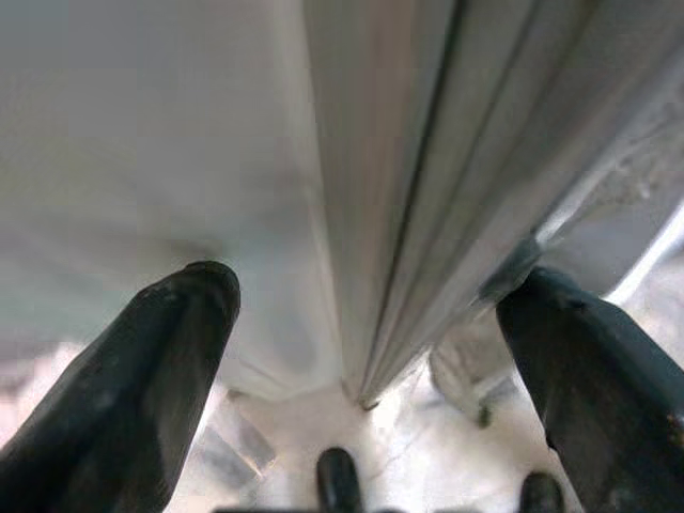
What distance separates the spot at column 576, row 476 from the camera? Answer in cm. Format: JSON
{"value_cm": 7.4}
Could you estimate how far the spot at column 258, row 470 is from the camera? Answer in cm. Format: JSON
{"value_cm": 66.1}
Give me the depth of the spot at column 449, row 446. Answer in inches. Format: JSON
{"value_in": 25.9}
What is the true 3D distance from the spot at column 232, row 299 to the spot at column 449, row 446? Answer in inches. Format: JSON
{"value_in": 25.9}
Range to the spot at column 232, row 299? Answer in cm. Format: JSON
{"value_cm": 9.1}
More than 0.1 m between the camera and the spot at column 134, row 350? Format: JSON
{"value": false}
